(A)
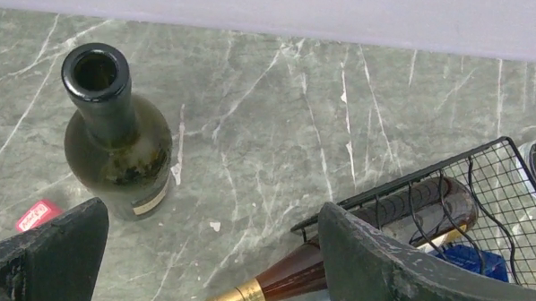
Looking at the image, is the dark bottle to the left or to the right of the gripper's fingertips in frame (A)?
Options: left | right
left
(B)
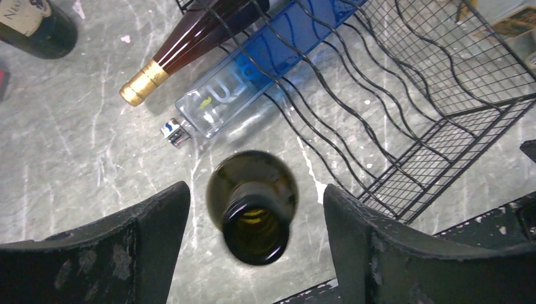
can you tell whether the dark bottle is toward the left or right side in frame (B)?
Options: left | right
left
